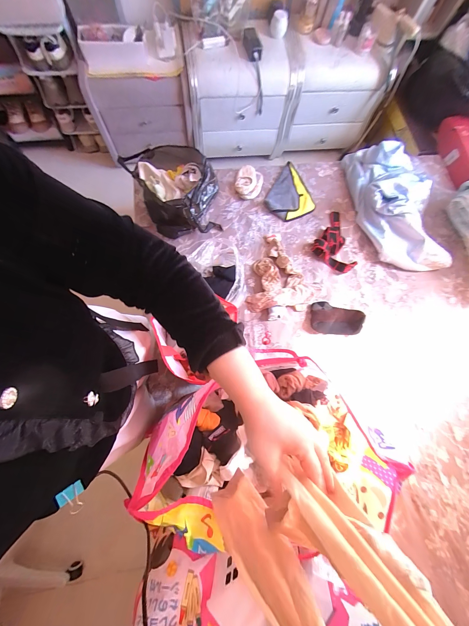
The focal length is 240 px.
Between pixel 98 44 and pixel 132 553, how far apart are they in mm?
2172

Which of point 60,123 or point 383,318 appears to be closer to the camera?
point 383,318

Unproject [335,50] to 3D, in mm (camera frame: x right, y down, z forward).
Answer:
(492, -1276, 1175)

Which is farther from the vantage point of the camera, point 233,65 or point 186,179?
point 233,65

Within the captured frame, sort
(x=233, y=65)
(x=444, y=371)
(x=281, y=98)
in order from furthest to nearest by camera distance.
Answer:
(x=281, y=98)
(x=233, y=65)
(x=444, y=371)

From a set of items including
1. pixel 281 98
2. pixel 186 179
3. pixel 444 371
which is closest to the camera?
pixel 186 179

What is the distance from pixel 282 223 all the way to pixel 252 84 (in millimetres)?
728

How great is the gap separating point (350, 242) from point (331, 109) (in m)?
0.860

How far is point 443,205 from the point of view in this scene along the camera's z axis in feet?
3.550

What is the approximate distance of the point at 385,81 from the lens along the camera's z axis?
1.229 m

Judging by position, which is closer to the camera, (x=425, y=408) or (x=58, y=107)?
(x=425, y=408)

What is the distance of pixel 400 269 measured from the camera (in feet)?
3.285

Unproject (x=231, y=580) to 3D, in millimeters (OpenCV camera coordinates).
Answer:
(-7, 559, 507)

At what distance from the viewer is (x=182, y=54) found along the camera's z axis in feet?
3.596

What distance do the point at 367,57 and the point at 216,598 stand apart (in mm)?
2063

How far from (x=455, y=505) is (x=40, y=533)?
157.4cm

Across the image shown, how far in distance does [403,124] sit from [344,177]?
0.562 meters

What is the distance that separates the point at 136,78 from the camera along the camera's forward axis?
1.167 meters

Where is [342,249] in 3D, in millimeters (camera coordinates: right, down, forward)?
(447, -264, 1002)

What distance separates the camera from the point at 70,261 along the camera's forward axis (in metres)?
0.268

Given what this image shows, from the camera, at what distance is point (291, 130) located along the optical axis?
1.384 m

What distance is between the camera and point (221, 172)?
1.051 meters

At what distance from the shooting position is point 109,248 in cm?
26.7
